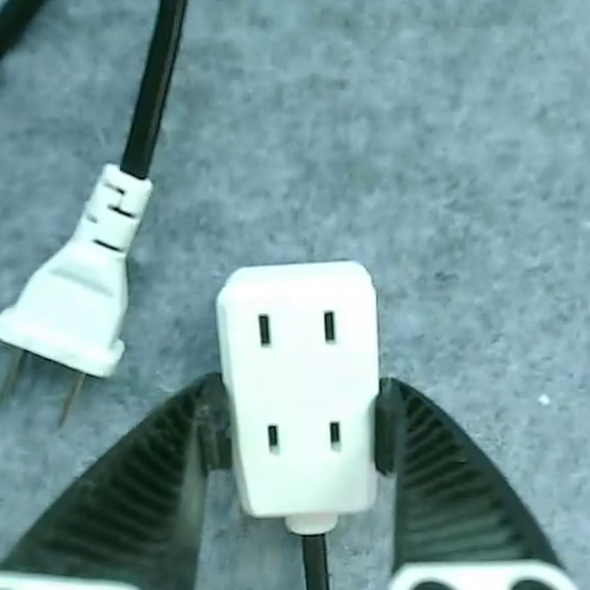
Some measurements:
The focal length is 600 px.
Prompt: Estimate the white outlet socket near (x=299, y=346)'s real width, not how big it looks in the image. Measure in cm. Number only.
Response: 3

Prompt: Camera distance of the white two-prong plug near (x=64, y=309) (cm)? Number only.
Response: 11

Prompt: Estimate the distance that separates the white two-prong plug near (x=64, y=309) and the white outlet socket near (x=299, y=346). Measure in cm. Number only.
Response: 4

